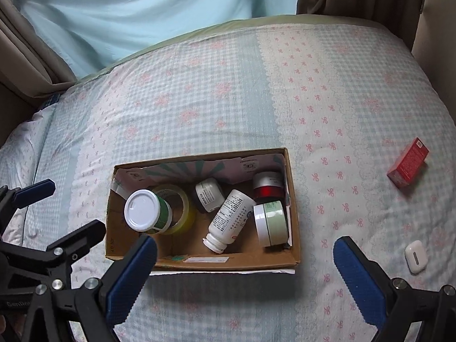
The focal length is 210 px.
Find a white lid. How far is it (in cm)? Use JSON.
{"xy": [142, 210], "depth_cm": 30.2}
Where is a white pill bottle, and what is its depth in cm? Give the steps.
Location: (231, 218)
Opposite edges: (211, 250), (245, 195)
Size in the image = √((245 − 211)² + (250 − 195)²) = 65 px
True size ≈ 10.6 cm
Distance = focal length × true size ÷ size in the image = 210 × 10.6 ÷ 65 = 34.2 cm
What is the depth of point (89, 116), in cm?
56.2
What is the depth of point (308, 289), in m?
0.305
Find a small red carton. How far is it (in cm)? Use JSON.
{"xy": [409, 163], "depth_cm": 30.0}
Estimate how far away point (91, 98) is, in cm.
59.6
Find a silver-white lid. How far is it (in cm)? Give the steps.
Location: (208, 196)
Opposite edges: (202, 180), (217, 209)
Size in the image = √((217 − 202)² + (209 − 180)²) = 33 px
True size ≈ 5.4 cm
Distance = focal length × true size ÷ size in the image = 210 × 5.4 ÷ 33 = 34.4 cm
